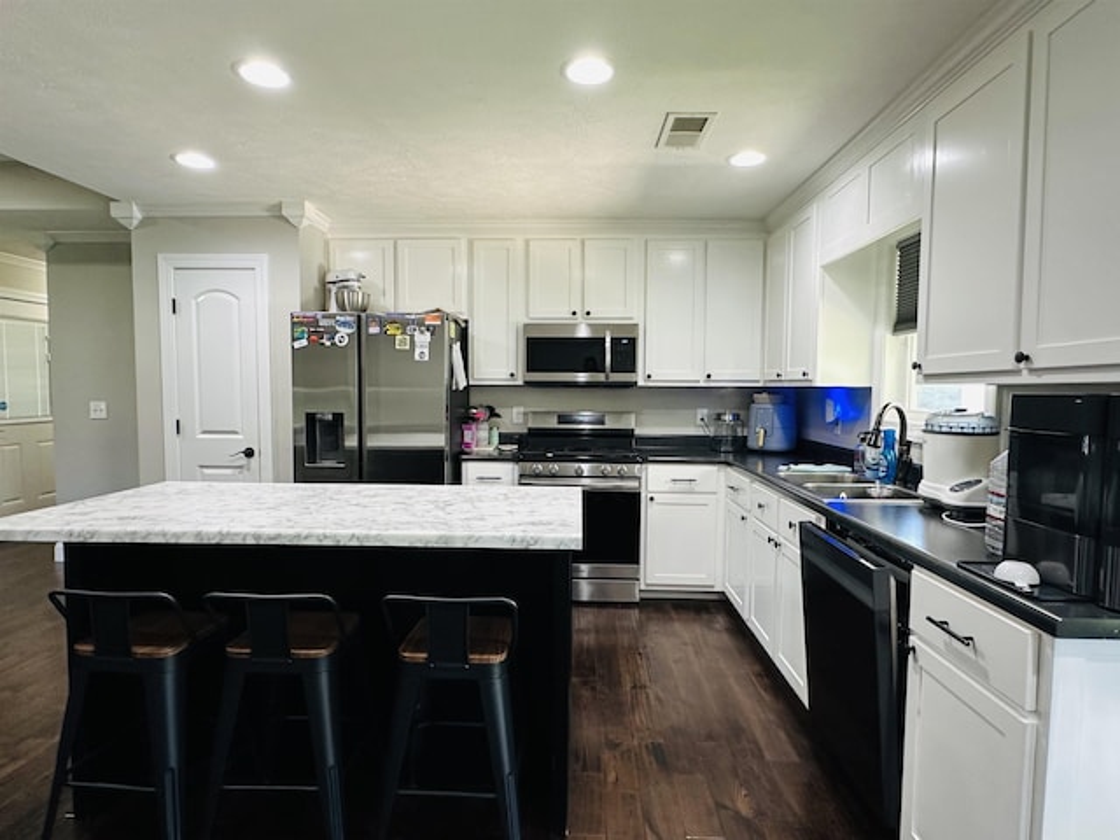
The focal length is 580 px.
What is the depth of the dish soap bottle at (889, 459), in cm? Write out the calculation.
Edges: (890, 428), (888, 484)
True span ~ 25.6 cm
Span in pixels = sqrt((890 - 888)**2 + (484 - 428)**2) = 56 px
Depth = focal length * true span / span in pixels = 580 * 25.6 / 56 = 265.1 cm
